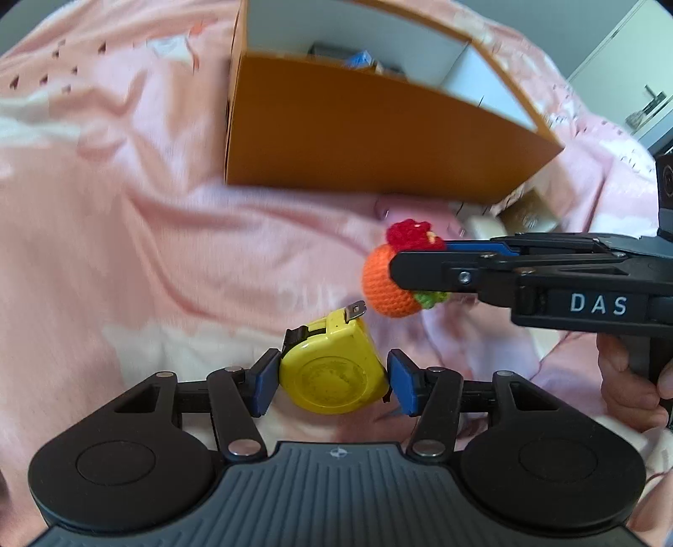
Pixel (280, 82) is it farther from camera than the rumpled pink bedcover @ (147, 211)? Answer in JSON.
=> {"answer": false}
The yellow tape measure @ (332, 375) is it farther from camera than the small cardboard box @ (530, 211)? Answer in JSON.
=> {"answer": false}
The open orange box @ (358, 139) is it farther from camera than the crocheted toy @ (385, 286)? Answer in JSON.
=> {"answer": true}
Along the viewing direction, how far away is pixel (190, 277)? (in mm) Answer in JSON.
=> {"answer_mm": 188}
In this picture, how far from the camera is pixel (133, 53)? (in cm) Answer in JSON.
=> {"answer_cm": 21.7}
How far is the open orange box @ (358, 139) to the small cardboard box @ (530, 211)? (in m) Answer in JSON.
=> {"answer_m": 0.220}
